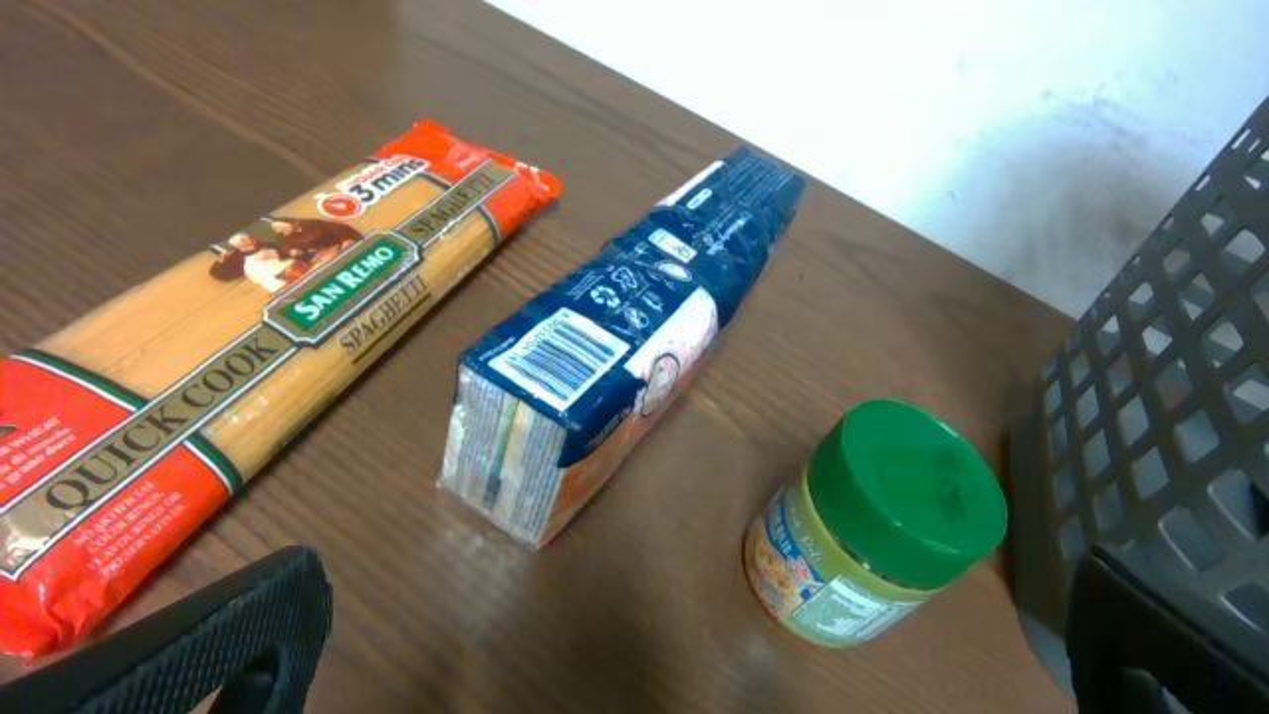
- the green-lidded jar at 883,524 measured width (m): 0.061
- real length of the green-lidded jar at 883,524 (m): 0.101
